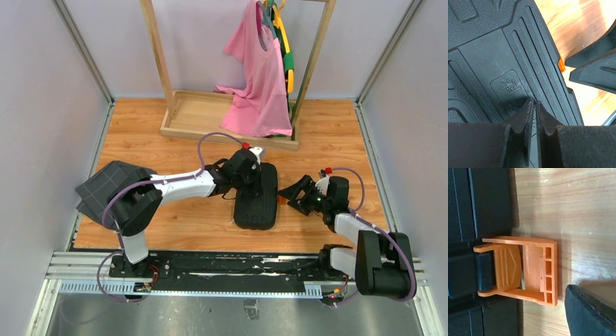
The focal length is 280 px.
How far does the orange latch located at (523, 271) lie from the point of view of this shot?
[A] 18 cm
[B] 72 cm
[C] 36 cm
[A] 18 cm
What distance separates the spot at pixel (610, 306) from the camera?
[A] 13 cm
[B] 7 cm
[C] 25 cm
[A] 13 cm
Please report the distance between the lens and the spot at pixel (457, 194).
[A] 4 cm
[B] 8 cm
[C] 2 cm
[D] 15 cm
[D] 15 cm
